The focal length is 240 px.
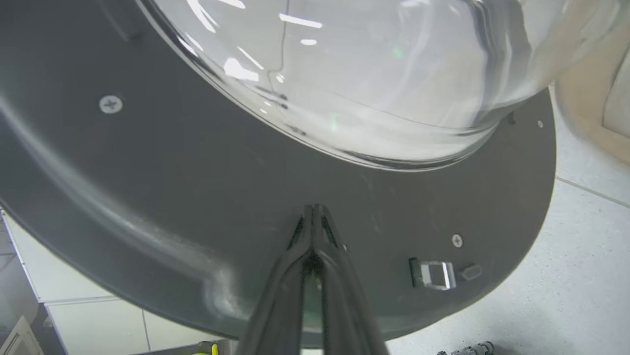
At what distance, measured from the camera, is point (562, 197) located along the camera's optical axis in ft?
1.40

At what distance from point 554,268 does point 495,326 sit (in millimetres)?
166

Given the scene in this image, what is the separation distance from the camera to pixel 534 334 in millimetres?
419

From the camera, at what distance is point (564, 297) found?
393 millimetres

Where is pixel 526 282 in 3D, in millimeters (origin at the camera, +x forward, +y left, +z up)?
(447, -408, -207)

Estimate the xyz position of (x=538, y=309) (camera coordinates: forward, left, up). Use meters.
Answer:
(0.422, -0.413, -0.247)

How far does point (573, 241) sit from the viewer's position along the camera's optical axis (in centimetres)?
39.8

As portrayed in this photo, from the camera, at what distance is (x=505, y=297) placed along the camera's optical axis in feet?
1.55

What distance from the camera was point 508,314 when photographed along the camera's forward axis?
0.46m

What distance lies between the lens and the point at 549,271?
420 mm

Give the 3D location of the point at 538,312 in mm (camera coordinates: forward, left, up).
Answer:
(421, -411, -253)

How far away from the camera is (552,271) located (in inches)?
16.36

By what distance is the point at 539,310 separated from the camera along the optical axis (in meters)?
0.42
